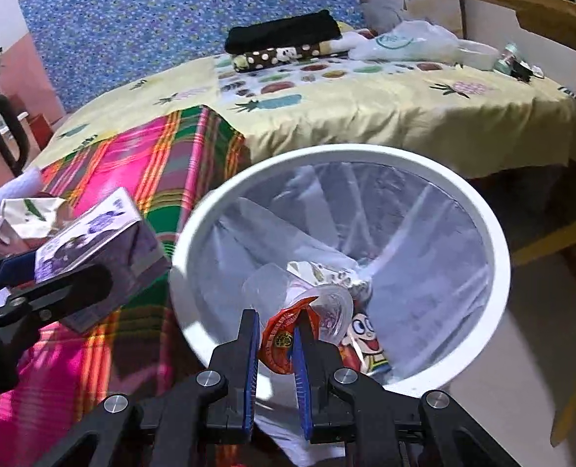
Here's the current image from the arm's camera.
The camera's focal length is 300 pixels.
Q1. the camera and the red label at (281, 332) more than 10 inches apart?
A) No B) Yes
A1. A

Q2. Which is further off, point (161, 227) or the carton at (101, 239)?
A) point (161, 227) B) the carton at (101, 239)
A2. A

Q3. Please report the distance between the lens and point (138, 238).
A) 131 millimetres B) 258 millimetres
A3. A

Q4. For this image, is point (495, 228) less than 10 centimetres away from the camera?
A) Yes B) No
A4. B

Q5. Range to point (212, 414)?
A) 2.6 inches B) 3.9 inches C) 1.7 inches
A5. A

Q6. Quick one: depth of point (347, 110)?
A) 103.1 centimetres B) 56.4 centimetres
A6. B

